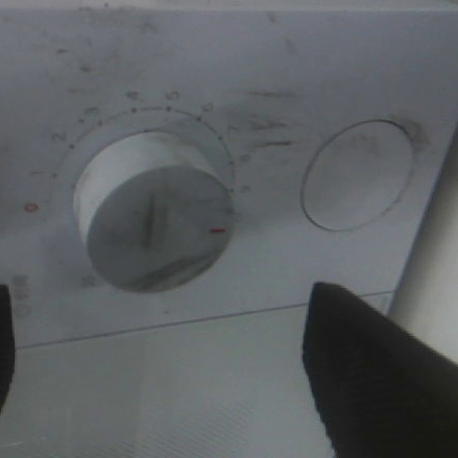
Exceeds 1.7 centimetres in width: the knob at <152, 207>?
Yep.
